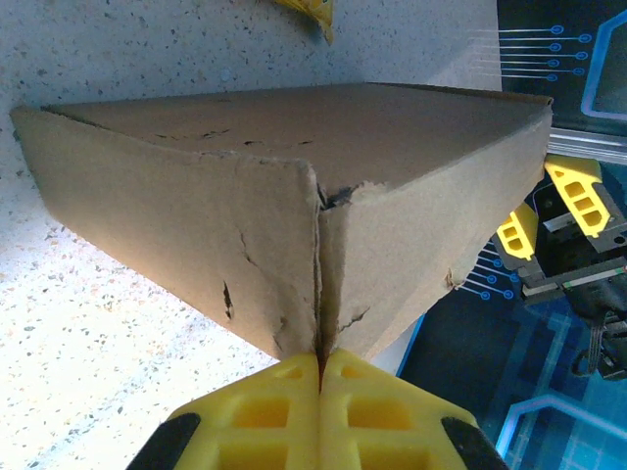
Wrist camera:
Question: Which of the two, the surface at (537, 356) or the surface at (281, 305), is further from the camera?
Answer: The surface at (537, 356) lies farther out.

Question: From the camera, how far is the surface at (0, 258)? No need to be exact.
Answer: Close to 17 cm.

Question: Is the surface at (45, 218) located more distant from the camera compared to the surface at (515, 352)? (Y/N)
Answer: N.

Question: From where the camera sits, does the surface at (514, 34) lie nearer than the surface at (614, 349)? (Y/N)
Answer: N.

